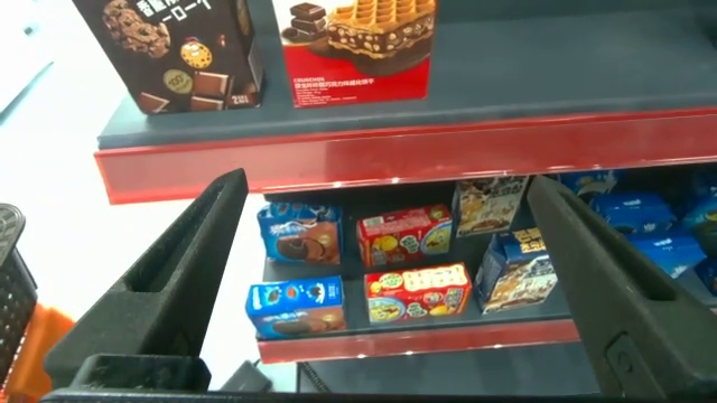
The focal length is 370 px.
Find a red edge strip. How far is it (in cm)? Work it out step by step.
Location: (391, 151)
Edges: (405, 128), (409, 181)
Apparent size = sqrt((409 - 405)**2 + (181 - 128)**2) = 53 px
True size ~ 3.5 cm
Depth = focal length * true size / apparent size = 370 * 3.5 / 53 = 24.4 cm
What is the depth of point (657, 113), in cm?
22.3
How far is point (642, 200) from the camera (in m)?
0.494
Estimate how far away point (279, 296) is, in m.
0.456
